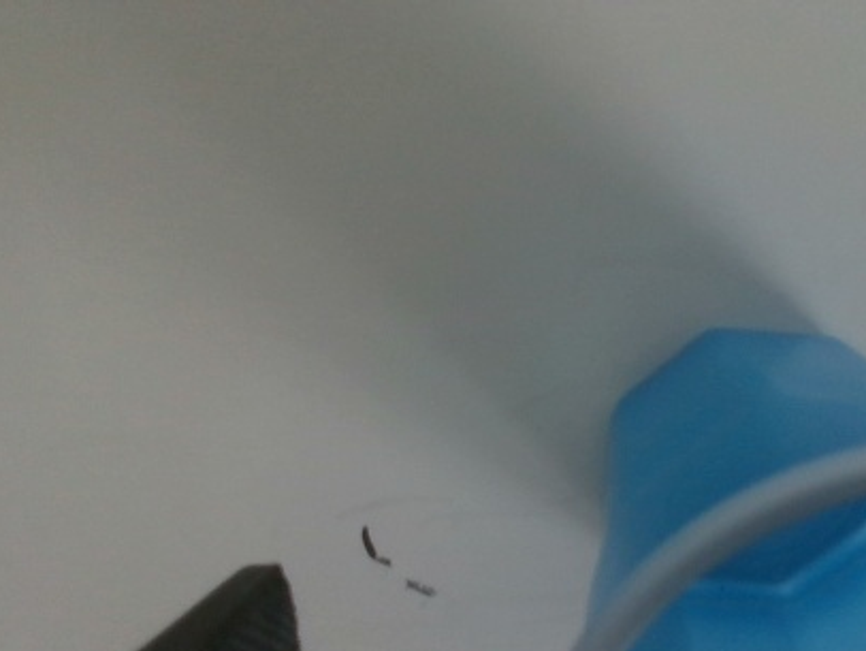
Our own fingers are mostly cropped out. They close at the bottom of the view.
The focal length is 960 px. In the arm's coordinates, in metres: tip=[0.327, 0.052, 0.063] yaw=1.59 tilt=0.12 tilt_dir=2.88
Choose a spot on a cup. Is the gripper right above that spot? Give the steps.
Cup: at (741, 462)
Spot straight below the gripper: (587, 482)
Gap right in the picture: about 0.026 m
Gap up in the picture: about 0.003 m
Picture right, in the arm's axes = (cos(yaw), sin(yaw)) = (cos(1.59), sin(1.59)) = (-0.019, 1.000)
Picture up, in the arm's axes = (-sin(yaw), cos(yaw)) = (-1.000, -0.019)
Move = gap right * picture right + gap up * picture up = 0.026 * (-0.019, 1.000) + 0.003 * (-1.000, -0.019) = (-0.003, 0.026) m
New position = tip + move = (0.327, 0.052) + (-0.003, 0.026) = (0.324, 0.078) m
Length of the move = sqrt((-0.003)^2 + 0.026^2) = 0.026 m
Lined up (within 0.02 m)? 0.026 >= 0.02, so no
